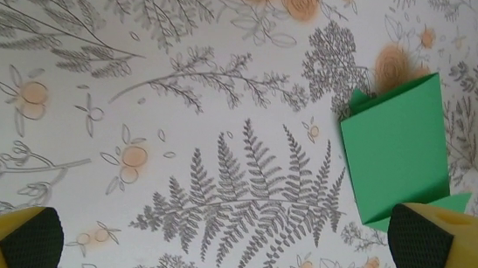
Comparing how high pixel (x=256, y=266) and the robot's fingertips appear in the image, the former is lower.
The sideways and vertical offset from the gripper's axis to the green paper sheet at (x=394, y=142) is 135mm right and 76mm down.
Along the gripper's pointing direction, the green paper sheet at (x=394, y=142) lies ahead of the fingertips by 152mm.
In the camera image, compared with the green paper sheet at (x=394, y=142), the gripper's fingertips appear lower.
